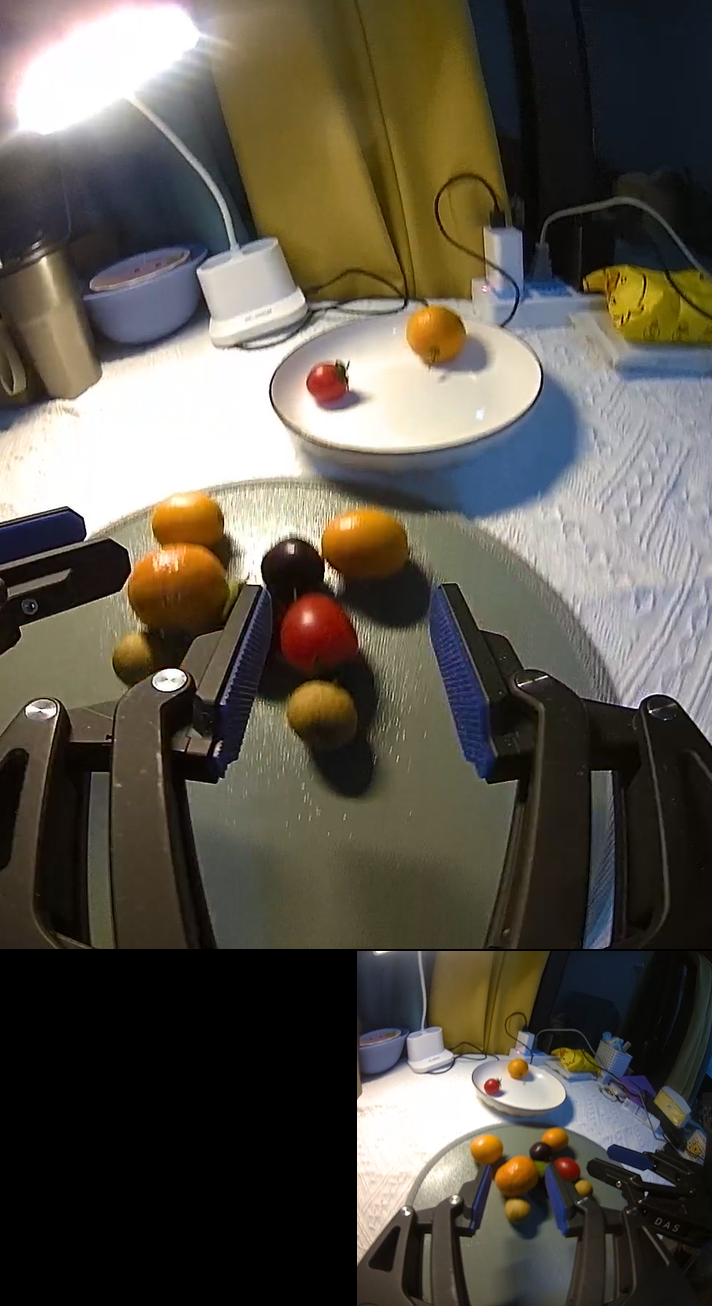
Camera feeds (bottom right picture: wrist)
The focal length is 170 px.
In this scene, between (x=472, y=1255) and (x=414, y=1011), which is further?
(x=414, y=1011)

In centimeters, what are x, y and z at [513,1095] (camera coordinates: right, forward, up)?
(-3.7, 30.0, 6.0)

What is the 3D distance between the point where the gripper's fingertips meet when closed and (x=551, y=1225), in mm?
81

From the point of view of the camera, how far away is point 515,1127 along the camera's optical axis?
0.248 m

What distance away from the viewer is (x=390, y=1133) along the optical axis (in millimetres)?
164

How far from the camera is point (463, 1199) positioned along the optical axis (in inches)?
2.92

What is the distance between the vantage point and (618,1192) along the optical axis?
21.0 centimetres

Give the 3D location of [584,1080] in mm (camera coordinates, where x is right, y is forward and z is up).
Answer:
(148, 461, 139)

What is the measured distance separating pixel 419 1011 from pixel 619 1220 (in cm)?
45.2

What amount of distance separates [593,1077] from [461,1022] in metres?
0.407

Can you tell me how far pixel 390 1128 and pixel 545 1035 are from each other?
44.6 centimetres

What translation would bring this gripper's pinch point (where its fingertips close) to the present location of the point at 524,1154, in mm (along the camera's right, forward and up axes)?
(1, 86, 0)

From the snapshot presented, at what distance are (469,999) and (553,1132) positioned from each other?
0.354 metres

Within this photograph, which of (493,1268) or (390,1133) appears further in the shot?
(390,1133)

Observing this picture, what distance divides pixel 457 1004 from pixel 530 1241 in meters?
0.462

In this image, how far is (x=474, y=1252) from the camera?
0.373 ft

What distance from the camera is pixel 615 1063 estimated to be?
0.477 m

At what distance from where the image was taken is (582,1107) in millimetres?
351

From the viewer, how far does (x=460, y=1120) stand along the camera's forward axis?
0.226 metres

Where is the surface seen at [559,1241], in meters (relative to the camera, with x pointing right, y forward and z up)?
(0.029, 0.145, -0.117)

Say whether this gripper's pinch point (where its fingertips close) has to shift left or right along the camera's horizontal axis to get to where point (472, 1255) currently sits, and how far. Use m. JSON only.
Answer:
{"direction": "left", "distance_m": 0.038}

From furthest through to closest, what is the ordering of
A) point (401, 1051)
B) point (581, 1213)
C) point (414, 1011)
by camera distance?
point (401, 1051) > point (414, 1011) > point (581, 1213)

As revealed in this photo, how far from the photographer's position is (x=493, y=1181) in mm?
175

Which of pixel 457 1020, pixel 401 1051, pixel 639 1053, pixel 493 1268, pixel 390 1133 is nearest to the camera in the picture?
pixel 493 1268

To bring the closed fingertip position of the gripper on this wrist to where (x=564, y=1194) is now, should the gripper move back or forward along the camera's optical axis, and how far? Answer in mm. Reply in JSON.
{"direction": "back", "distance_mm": 46}

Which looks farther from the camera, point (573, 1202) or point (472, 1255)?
point (472, 1255)

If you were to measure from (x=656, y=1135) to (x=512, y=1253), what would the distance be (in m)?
0.438
